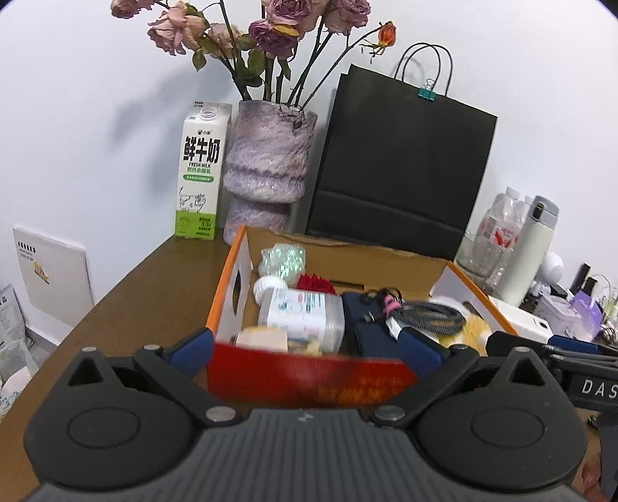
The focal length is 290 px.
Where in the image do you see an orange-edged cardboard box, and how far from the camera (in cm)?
(228, 281), 25.7 cm

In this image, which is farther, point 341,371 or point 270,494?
point 341,371

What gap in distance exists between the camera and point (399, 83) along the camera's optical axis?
1.181 feet

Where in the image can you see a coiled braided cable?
[429,318]

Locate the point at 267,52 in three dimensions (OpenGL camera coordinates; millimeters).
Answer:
(-50, 261, -294)

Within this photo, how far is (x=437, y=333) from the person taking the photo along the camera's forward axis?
0.886ft

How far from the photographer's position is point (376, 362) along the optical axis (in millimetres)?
197

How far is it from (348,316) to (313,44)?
0.457 metres

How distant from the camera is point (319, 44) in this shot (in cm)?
29.9

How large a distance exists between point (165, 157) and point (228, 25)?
0.310m

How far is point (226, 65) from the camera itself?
329 millimetres

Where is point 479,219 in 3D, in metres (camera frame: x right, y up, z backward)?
(0.372, 0.084, -0.536)

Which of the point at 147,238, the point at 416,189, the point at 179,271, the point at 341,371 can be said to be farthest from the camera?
the point at 147,238

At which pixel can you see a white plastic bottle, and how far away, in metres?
(301, 313), 0.276 metres

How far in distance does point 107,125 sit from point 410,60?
2.139 feet

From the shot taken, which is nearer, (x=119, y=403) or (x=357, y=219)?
(x=119, y=403)

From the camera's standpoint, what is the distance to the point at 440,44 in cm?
39.0

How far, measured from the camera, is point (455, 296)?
0.395 meters

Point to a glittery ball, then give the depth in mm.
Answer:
(284, 260), 358 mm

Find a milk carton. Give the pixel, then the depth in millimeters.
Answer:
[201, 173], 430 millimeters

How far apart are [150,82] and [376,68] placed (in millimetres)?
450

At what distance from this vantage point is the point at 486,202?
1.703 feet

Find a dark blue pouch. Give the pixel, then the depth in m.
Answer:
(370,336), 0.269 m
